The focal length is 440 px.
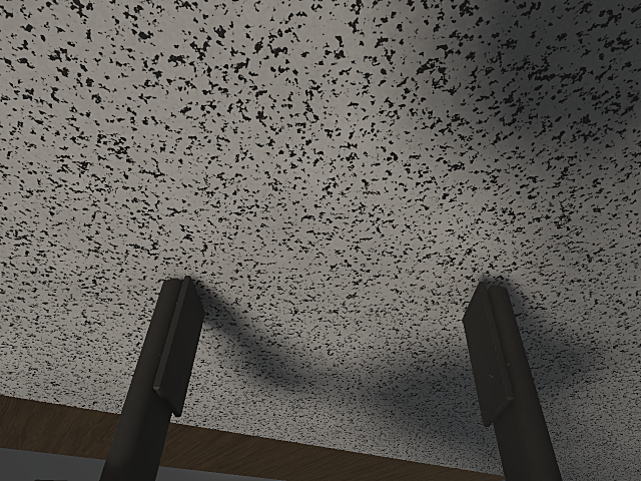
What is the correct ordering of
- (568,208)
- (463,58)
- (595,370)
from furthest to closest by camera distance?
(595,370)
(568,208)
(463,58)

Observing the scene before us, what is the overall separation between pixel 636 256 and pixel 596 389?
106mm

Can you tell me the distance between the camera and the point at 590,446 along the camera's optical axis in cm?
27.2

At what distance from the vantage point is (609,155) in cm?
9.3

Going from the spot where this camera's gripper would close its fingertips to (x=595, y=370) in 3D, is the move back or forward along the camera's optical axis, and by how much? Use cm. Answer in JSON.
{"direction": "forward", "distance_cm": 5.2}

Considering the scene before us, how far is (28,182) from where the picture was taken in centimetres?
9.5

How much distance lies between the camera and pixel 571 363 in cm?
17.5

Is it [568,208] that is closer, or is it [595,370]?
[568,208]

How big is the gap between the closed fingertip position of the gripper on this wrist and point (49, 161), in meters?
0.078

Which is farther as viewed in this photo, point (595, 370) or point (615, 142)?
point (595, 370)

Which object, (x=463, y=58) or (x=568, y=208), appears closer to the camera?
(x=463, y=58)

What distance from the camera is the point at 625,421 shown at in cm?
23.5

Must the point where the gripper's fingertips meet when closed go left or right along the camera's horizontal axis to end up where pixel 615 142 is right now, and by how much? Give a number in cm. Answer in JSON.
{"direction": "right", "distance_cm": 5.7}

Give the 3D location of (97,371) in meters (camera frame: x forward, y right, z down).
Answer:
(0.171, -0.086, 0.051)

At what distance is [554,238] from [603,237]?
0.50 inches

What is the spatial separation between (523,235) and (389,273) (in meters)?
0.036

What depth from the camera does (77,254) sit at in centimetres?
11.4

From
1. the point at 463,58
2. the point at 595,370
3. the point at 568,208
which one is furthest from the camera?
the point at 595,370

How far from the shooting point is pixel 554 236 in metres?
0.113

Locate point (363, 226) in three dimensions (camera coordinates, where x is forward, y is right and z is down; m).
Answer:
(0.109, 0.011, -0.003)

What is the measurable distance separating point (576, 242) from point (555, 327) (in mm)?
48

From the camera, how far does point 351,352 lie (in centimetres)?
16.3

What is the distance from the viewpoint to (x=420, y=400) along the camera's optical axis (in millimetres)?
203

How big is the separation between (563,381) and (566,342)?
40 mm

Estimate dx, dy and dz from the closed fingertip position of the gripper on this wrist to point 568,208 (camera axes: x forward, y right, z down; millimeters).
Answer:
(-23, 56, -24)

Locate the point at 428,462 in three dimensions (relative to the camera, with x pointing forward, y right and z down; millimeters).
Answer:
(294, 72, 148)

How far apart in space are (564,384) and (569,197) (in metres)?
0.125
